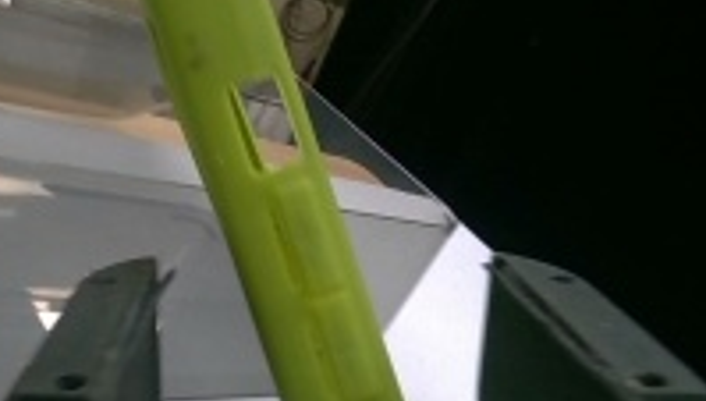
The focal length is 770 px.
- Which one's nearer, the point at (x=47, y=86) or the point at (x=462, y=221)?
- the point at (x=47, y=86)
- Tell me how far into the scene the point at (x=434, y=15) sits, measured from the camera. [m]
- about 1.52 m
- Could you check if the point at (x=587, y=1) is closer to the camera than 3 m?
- yes
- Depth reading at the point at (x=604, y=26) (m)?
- about 1.49 m
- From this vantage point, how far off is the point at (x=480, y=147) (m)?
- about 1.68 m
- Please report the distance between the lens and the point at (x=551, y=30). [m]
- about 1.58 m
